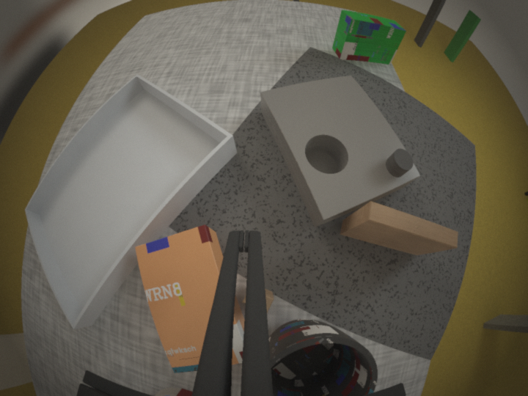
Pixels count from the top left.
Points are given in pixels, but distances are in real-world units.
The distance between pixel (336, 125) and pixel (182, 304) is 23 centimetres.
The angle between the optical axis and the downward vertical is 18 degrees.
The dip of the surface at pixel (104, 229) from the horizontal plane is 0 degrees.
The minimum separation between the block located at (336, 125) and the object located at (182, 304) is 10 centimetres.
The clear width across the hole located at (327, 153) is 5 centimetres.
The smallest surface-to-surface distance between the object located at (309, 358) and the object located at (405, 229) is 9 centimetres.
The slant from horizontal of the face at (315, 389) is 83 degrees.
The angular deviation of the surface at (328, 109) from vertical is 90 degrees.
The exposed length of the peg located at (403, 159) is 2 centimetres.
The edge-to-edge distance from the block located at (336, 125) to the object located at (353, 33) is 10 centimetres.
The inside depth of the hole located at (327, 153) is 3 centimetres.
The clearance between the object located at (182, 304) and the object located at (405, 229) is 12 centimetres.
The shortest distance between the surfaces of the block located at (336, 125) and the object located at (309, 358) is 9 centimetres.
